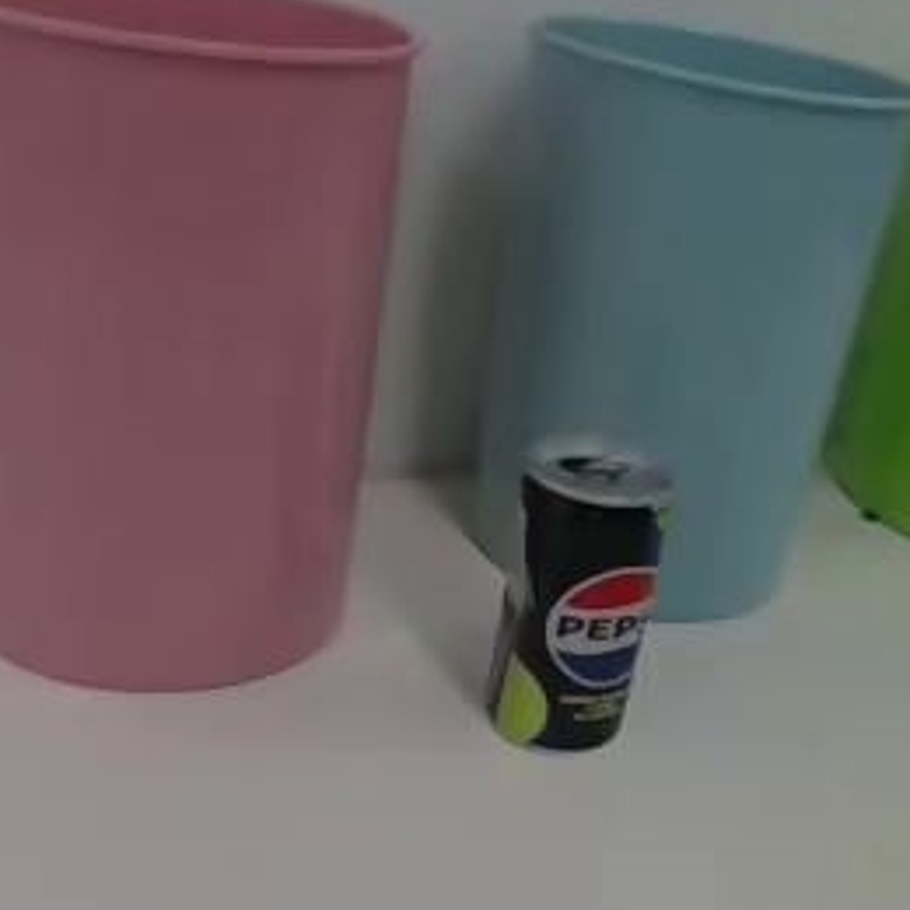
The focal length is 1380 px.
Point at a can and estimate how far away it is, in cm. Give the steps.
Location: (582, 586)
Opposite edges: (553, 750), (603, 443)
Size in the image = √((603 − 553)² + (750 − 443)²) = 311 px
True size ≈ 11.1 cm
Distance = focal length × true size / size in the image = 1380 × 11.1 / 311 = 49.3 cm
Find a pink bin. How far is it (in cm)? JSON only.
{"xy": [159, 274], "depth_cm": 41.6}
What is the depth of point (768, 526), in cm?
59.5
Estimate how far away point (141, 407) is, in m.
0.438
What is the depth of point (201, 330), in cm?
42.9
